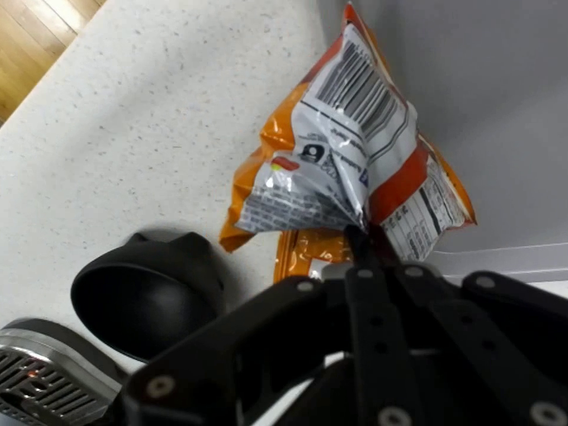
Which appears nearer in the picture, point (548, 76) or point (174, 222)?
point (548, 76)

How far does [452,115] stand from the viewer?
0.251 metres

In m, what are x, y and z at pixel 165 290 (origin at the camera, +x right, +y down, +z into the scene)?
(-0.104, 0.068, 0.381)

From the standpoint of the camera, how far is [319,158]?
0.154 meters

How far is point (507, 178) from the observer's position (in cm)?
26.8

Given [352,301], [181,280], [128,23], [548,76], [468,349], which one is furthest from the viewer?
[181,280]

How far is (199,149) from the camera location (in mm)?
302

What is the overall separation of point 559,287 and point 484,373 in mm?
290

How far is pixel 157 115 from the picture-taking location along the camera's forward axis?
11.44 inches

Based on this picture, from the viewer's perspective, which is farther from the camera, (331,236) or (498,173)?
(498,173)

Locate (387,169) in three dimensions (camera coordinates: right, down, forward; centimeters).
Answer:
(3.9, -1.6, 16.1)

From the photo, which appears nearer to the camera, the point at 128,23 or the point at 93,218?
the point at 128,23

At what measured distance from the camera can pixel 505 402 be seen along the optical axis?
72 millimetres

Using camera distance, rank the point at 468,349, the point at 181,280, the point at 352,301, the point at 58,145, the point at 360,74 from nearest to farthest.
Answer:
the point at 468,349, the point at 352,301, the point at 360,74, the point at 181,280, the point at 58,145

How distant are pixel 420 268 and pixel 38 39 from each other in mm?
1432

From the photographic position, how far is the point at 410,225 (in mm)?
169

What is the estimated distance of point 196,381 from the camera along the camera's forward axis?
0.086 metres

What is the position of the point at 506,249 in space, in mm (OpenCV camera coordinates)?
(155, 25, 301)

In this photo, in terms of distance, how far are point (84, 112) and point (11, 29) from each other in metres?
1.219

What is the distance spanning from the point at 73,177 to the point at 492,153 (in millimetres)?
302

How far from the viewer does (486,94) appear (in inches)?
9.42

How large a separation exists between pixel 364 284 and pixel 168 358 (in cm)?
5.1
